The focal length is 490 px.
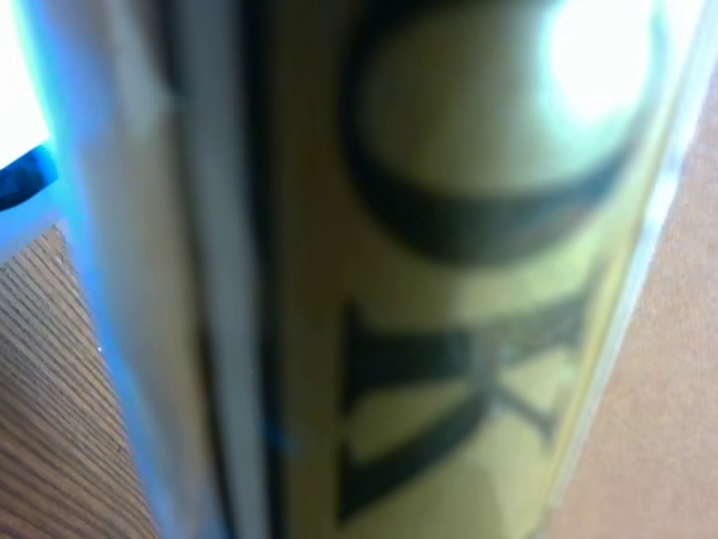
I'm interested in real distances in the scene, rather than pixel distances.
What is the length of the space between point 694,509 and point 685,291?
18.3 centimetres

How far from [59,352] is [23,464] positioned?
35 millimetres

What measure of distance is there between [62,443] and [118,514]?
0.123ft

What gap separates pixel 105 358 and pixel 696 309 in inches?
9.83

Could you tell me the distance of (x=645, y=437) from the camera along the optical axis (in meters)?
0.283

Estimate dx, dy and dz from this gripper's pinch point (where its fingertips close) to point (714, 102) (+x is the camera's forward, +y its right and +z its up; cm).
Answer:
(7.4, 12.5, 9.2)

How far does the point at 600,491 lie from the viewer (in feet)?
1.062

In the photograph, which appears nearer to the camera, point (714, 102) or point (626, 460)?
point (714, 102)

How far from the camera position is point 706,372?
243mm

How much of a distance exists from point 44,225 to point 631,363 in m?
0.262

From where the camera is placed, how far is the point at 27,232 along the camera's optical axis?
0.087 meters

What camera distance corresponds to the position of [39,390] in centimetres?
15.0

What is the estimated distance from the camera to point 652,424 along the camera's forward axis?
27.4 cm

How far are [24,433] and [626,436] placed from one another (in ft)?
0.976

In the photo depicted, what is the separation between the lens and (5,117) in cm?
8.2

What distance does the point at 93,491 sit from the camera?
164 mm

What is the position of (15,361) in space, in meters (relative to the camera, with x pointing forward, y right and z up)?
(0.144, -0.106, -0.028)

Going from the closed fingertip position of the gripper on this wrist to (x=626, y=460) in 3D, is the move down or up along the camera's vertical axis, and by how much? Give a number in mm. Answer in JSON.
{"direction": "down", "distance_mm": 81}

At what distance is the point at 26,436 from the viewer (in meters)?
0.145

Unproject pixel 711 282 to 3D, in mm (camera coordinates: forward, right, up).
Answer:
(212, 151, -5)

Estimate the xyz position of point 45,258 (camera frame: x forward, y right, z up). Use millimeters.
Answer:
(156, -104, 4)
